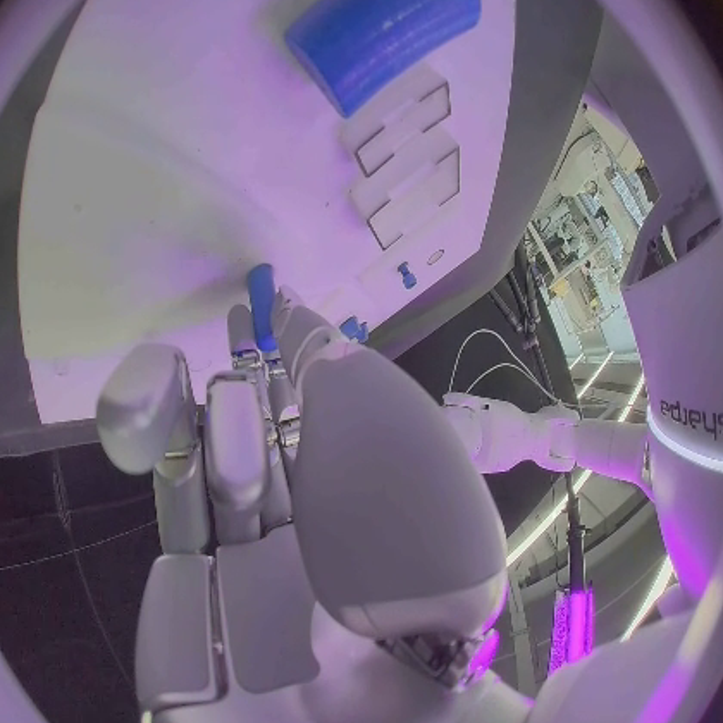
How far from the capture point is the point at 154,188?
5.9 centimetres

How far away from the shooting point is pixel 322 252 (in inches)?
6.20

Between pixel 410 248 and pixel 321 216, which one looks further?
pixel 410 248

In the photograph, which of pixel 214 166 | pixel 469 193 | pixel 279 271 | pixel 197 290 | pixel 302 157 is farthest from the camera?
pixel 469 193

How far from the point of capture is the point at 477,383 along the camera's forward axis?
70.7 cm

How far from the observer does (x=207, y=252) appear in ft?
0.33

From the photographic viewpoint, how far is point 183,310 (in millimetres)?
118

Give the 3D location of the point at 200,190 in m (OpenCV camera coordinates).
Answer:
(-0.067, -0.061, 0.074)

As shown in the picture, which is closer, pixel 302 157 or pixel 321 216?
pixel 302 157

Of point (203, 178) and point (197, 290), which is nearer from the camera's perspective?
point (203, 178)

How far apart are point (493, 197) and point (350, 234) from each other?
17.6 cm

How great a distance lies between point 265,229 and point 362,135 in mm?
65

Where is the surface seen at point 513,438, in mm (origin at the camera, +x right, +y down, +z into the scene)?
(283, 107, 370)

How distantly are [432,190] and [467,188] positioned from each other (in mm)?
72

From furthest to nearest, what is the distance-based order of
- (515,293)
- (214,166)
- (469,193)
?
(515,293) > (469,193) > (214,166)

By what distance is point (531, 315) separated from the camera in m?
0.65

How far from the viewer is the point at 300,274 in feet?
0.54

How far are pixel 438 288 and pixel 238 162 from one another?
0.35m

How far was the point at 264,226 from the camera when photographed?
0.11 metres

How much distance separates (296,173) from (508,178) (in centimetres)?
22.5

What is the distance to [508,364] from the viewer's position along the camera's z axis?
677mm

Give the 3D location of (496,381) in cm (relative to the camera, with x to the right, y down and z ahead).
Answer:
(44.1, 4.6, 69.0)

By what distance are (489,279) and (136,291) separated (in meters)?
0.66
